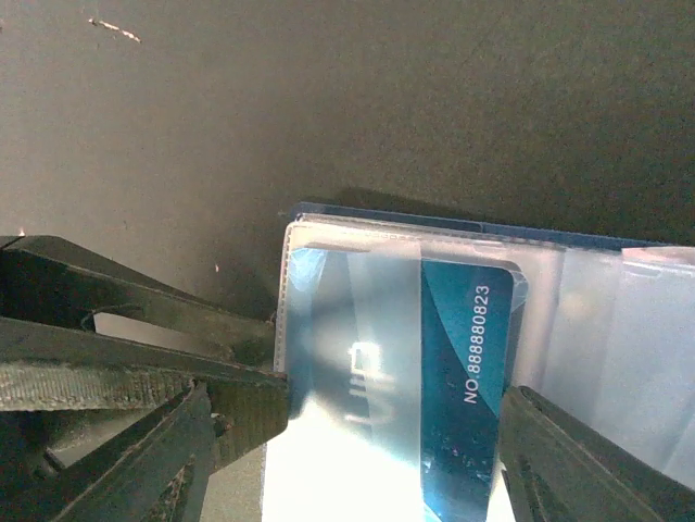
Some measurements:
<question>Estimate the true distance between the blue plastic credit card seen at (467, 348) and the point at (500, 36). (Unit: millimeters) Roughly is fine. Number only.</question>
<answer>72</answer>
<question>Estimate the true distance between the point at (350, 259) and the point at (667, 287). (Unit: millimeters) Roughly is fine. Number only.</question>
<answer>64</answer>
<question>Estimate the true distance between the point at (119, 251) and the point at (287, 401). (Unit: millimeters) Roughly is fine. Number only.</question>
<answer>121</answer>
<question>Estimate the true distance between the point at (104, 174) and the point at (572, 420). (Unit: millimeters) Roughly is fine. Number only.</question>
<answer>197</answer>
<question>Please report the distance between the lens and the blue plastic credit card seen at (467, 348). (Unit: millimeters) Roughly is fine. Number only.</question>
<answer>93</answer>
